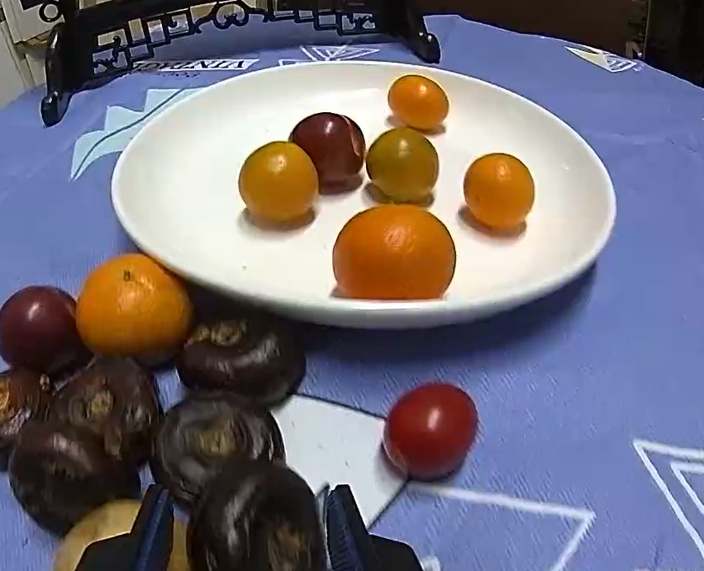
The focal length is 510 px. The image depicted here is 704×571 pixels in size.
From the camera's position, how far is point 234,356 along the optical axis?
0.166 m

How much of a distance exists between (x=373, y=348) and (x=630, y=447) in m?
0.107

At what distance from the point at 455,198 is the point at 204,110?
0.543 ft

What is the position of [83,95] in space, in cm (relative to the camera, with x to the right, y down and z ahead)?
(-26.5, -21.1, 45.3)

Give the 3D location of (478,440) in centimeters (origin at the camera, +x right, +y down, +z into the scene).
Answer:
(4.5, 5.1, 16.6)

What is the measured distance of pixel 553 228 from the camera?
0.236 meters

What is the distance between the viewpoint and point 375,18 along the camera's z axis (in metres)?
0.509

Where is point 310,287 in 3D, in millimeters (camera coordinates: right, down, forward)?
(-17, 1, 208)

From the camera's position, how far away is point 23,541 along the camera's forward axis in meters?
0.127

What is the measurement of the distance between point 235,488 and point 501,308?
0.106 m

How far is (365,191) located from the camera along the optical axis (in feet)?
0.871

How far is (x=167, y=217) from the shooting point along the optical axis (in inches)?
9.13

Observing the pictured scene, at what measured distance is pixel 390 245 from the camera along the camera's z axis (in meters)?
0.172

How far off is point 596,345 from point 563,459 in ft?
0.198

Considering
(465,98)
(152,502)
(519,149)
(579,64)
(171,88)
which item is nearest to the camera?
(152,502)

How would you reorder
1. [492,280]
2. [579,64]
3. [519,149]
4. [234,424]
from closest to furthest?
[234,424] < [492,280] < [519,149] < [579,64]

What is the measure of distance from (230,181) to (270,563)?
0.214 metres

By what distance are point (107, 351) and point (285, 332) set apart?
0.066m

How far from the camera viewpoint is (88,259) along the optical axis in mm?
239

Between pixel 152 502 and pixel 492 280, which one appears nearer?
pixel 152 502

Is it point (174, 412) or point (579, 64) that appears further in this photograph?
point (579, 64)

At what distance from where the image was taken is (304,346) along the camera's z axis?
7.63 inches
